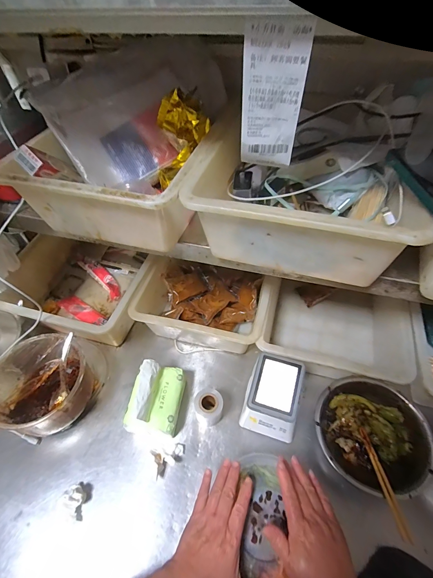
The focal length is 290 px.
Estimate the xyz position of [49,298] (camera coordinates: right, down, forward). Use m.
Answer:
(-0.435, 0.025, 0.763)

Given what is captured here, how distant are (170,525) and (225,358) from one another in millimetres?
305

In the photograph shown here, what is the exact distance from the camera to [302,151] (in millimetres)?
459

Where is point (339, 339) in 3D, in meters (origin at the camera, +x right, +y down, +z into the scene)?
(0.283, 0.116, 0.673)

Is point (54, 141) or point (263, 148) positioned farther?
point (54, 141)

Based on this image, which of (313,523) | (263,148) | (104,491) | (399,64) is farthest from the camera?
(104,491)

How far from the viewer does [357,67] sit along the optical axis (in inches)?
18.53

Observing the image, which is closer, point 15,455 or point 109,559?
point 109,559

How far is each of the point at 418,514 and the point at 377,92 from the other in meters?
0.691

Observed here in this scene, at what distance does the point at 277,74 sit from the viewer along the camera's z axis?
0.257 metres

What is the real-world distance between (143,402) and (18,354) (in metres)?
0.276

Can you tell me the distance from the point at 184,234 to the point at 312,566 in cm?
46.7

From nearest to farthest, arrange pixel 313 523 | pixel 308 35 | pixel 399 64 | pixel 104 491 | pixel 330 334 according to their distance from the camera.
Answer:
pixel 308 35 → pixel 313 523 → pixel 399 64 → pixel 104 491 → pixel 330 334

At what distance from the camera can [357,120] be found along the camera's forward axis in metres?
0.474

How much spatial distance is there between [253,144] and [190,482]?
1.758 feet

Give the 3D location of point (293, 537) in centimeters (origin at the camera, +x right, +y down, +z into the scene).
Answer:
(9.8, 31.6, 37.3)

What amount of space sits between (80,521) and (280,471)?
0.344m

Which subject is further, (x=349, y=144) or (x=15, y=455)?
(x=15, y=455)

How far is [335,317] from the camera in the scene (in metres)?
0.703

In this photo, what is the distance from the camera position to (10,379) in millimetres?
566

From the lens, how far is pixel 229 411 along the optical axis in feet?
1.922

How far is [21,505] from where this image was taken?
1.615ft

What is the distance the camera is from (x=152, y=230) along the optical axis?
40.4cm
